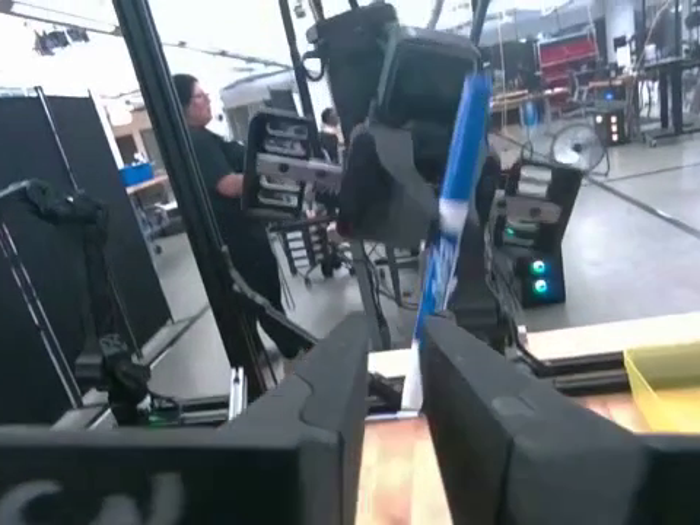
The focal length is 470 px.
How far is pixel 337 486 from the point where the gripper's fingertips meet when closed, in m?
0.055

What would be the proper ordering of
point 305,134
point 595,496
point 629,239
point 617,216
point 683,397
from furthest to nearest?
point 617,216 > point 629,239 > point 683,397 > point 305,134 > point 595,496

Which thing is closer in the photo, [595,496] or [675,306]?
[595,496]

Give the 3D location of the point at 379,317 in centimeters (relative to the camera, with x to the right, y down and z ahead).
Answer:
(13.7, 25.0, 217.4)

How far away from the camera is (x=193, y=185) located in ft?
2.123

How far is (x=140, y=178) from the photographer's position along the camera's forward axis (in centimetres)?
366.2

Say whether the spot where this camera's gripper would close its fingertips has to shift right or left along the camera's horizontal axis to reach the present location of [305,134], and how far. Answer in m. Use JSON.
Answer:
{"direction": "left", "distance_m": 0.037}

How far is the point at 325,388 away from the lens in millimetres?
69

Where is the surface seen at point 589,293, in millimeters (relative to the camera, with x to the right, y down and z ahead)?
(1397, 182, 2738)

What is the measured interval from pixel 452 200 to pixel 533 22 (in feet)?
17.225

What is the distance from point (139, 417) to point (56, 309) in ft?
6.972

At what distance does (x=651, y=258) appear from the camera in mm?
2984

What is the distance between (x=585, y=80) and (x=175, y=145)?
514.9 cm

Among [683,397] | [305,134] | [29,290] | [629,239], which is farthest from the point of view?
[629,239]

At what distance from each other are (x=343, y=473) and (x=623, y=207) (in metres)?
4.620

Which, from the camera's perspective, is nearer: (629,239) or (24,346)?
(24,346)

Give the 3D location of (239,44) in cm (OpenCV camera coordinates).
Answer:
(-107.3, -212.5, 458.0)

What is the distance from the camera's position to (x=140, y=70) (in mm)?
601

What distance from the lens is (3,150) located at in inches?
88.20

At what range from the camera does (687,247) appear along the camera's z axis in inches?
118.94

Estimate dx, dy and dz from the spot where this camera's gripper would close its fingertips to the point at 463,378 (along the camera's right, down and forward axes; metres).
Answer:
(0.007, 0.001, -0.032)

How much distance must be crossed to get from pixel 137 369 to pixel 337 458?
86.3cm

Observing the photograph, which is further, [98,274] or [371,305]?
[371,305]

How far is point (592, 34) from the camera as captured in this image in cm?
461.1

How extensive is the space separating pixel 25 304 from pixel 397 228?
8.760 feet

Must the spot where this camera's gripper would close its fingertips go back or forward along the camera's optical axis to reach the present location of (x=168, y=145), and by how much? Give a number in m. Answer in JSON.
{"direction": "forward", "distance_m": 0.519}

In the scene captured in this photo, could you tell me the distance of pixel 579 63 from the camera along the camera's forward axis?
15.362 ft
